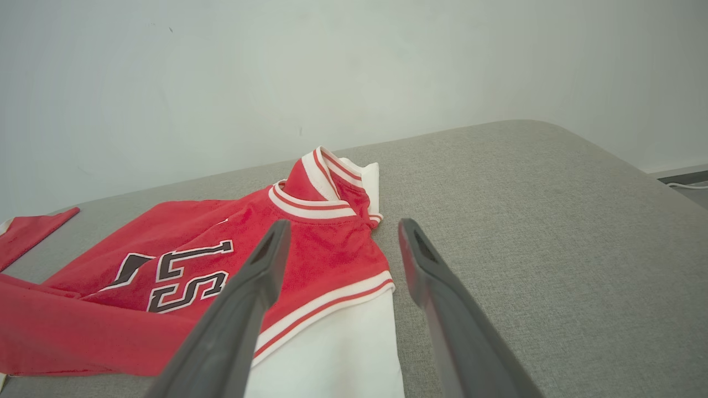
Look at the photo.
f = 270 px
The range from the camera to point [303, 66] is 523 mm.
The range from the camera to point [639, 195] is 247 mm.
The range from the camera to point [524, 121] is 458 mm.
The range from the camera to point [593, 213] is 237 mm.
The range from the camera to point [492, 194] is 279 mm.
